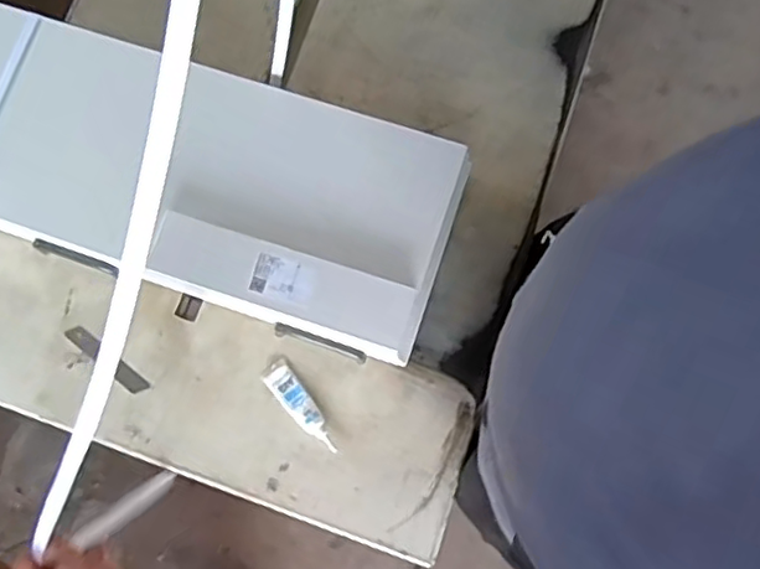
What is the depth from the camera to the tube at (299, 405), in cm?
71.3
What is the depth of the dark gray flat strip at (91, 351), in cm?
74.6
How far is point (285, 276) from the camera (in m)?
0.649
